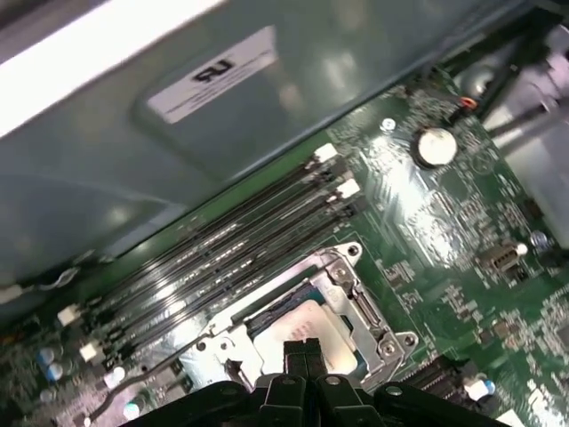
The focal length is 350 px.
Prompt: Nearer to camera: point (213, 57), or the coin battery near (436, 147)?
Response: point (213, 57)

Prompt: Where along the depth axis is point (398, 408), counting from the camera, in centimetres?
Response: 10.0

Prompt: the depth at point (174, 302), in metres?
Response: 0.184

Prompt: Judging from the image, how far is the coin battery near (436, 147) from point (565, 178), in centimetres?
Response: 8.8

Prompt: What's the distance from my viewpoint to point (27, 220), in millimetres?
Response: 94

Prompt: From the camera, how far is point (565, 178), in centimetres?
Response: 20.2

